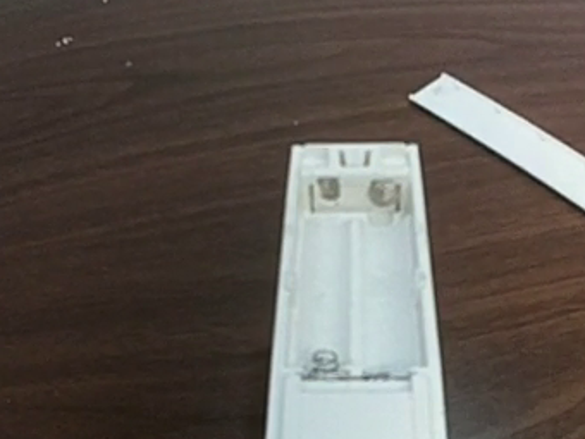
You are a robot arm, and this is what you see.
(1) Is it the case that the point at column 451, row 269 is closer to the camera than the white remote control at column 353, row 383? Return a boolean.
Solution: False
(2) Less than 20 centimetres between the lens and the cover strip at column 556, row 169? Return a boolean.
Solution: False
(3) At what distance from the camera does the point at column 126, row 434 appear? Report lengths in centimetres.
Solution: Approximately 17.4 centimetres.
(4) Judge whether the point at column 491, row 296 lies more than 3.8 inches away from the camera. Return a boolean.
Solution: True
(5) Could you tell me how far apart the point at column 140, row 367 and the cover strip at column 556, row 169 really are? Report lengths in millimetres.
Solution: Approximately 192 millimetres.
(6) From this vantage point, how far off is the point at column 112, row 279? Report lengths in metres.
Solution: Approximately 0.213 metres.
